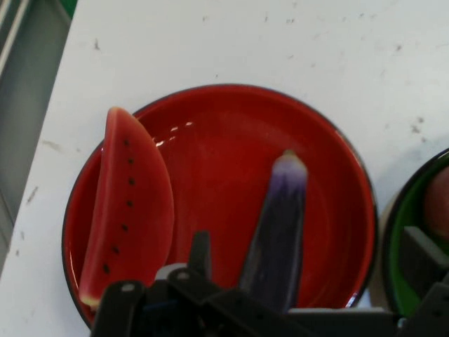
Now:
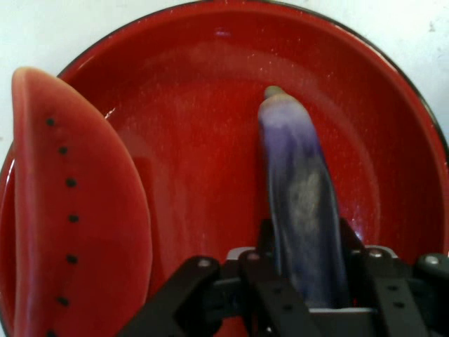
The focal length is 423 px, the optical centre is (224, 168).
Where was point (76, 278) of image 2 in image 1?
[122, 239]
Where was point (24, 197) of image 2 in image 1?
[103, 183]
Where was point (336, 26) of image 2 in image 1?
[316, 116]
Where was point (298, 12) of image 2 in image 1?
[294, 103]
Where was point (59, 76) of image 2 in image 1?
[134, 115]
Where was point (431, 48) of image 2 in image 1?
[383, 142]
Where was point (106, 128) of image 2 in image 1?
[157, 153]
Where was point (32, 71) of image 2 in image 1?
[120, 110]
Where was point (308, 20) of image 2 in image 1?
[299, 109]
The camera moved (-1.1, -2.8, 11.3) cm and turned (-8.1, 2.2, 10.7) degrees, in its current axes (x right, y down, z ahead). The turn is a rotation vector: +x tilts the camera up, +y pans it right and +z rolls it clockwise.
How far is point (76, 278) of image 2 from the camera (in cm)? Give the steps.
In image 1: (122, 239)
Lens distortion: small
Without the rotation = (122, 239) rotated by (8.1, -2.2, -10.7) degrees = (116, 198)
Shift in y = 198 − 278 = -80 px
Pixels from centre = 198 − 168 = 30 px
Depth = (focal length × move down − pixels from centre × move ahead) ÷ shift = (423 × (-2.8) − 30 × 11.3) ÷ (-80) = (-1184.4 − 339) ÷ (-80) = -1523.4 ÷ (-80) = 19.0 cm
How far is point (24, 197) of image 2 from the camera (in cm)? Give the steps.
In image 1: (103, 183)
Lens distortion: small
Without the rotation = (103, 183) rotated by (8.1, -2.2, -10.7) degrees = (85, 147)
Shift in x = 85 − 24 = 61 px
Pixels from centre = 85 − 224 = -139 px
Depth = (focal length × move right − pixels from centre × move ahead) ÷ shift = (423 × (-1.1) − (-139) × 11.3) ÷ 61 = (-465.3 − (-1570.7)) ÷ 61 = 1105.4 ÷ 61 = 18.1 cm
